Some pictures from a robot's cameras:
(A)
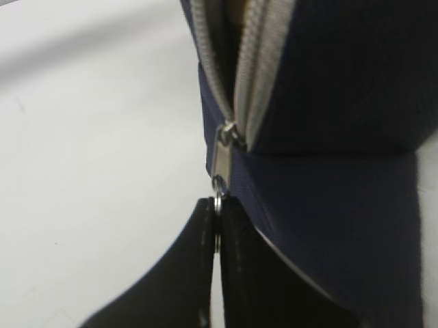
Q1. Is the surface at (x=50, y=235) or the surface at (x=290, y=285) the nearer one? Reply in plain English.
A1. Of the surface at (x=50, y=235) and the surface at (x=290, y=285), the shallower in depth is the surface at (x=290, y=285).

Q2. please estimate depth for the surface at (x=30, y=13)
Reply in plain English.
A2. The picture puts the surface at (x=30, y=13) at a depth of 19.7in.

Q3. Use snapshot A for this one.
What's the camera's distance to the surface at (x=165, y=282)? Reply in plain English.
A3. From the lens, the surface at (x=165, y=282) is about 2.8in away.

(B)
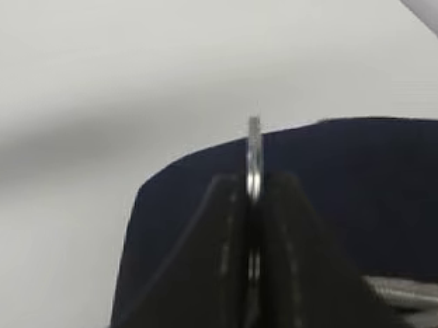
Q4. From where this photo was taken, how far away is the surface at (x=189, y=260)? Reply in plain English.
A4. Seen from the camera, the surface at (x=189, y=260) lies at a depth of 3.6in.

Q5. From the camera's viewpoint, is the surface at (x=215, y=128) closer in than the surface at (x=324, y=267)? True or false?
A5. False.

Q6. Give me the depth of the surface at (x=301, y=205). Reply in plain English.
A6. The range from the camera to the surface at (x=301, y=205) is 4.1in.

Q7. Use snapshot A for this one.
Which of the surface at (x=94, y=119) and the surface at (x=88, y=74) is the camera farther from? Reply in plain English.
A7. Seen from the camera, of the surface at (x=94, y=119) and the surface at (x=88, y=74) the further one is the surface at (x=88, y=74).

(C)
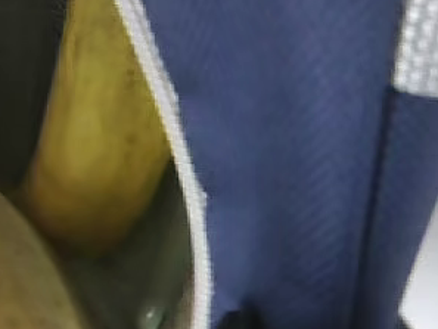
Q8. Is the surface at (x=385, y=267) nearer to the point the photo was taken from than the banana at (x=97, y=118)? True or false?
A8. True.

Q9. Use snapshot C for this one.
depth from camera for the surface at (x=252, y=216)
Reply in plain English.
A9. The surface at (x=252, y=216) is at a depth of 4.4in.

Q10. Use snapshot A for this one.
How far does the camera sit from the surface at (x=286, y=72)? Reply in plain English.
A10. From where the picture was taken, the surface at (x=286, y=72) is about 2.6in away.

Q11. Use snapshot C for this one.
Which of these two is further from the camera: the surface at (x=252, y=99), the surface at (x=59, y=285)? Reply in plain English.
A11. Comparing the surface at (x=59, y=285) and the surface at (x=252, y=99), the more distant object is the surface at (x=59, y=285).

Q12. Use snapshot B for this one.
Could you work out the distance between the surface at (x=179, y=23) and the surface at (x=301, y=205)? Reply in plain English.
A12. The real-world distance between the surface at (x=179, y=23) and the surface at (x=301, y=205) is approximately 22.4in.

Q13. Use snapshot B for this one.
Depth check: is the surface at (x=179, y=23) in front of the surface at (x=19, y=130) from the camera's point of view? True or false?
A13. False.

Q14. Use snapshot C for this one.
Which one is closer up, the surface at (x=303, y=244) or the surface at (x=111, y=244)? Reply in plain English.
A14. Between the surface at (x=303, y=244) and the surface at (x=111, y=244), the one more in the foreground is the surface at (x=303, y=244).

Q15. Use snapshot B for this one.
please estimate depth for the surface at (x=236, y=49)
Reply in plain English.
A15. The picture puts the surface at (x=236, y=49) at a depth of 24.3in.

